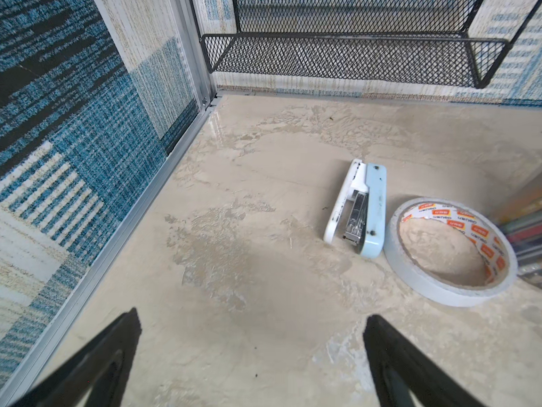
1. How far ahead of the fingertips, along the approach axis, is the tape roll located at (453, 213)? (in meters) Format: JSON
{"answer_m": 0.131}
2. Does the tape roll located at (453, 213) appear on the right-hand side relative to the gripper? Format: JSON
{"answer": true}
